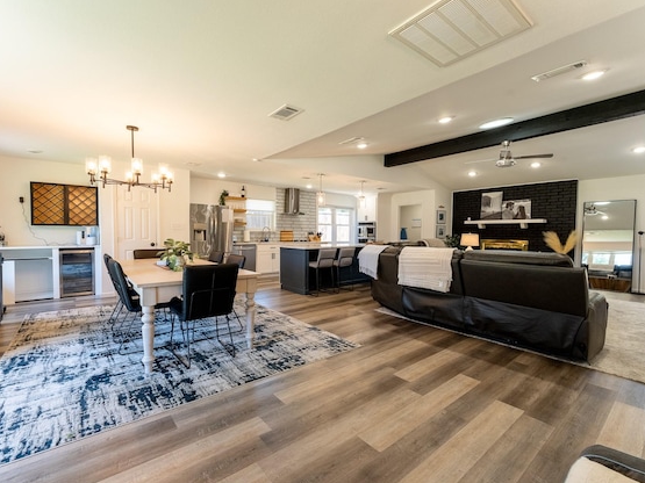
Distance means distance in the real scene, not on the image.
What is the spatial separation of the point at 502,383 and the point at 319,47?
291cm

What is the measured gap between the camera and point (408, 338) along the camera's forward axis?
339 cm

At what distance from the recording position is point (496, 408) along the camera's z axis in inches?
81.6

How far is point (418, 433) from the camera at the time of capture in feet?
5.96

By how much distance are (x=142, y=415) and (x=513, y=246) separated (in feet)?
28.2

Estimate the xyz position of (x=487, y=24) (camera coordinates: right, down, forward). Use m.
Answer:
(1.01, -1.32, 1.82)

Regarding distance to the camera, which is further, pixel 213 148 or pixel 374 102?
pixel 213 148

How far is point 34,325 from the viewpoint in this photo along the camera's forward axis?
372 centimetres

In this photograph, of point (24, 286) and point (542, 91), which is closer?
point (542, 91)

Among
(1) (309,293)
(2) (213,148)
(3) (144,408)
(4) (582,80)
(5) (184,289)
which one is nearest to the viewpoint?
(3) (144,408)

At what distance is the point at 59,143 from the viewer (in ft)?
13.6

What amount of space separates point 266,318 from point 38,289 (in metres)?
4.22

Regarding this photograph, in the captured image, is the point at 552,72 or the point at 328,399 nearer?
the point at 328,399

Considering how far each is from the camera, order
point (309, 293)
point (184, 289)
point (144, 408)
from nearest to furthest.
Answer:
point (144, 408) → point (184, 289) → point (309, 293)

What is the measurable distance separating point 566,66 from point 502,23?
1.47 m

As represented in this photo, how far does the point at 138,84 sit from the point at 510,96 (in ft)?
12.5

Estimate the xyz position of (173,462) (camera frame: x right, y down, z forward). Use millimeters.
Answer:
(-784, 1169, 1588)

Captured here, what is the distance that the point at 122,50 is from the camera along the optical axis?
2058 mm

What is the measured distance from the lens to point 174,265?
3.20 m

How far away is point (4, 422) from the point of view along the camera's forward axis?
6.24ft

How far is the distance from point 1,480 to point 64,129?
3.56m

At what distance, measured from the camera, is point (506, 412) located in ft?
6.63

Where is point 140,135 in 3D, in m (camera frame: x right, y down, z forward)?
(-2.31, -1.34, 3.84)
